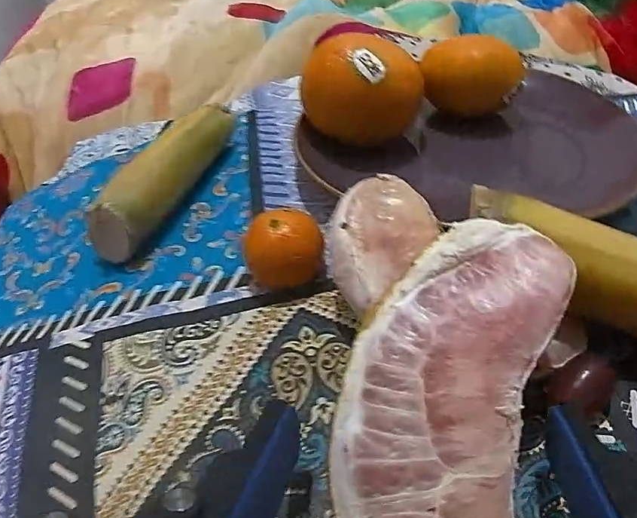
**What's the distance from my viewpoint to the surface at (50, 383)?**
172 mm

**Between the peeled pink pomelo segment near (444, 406) and the small mandarin near (283, 247), what's closest to the camera?**
the peeled pink pomelo segment

**depth of the surface at (37, 391) relative to the surface at (178, 517), how much more**
100 mm

**How far does the surface at (180, 421) lie from the point of view of this shot?**
152 mm

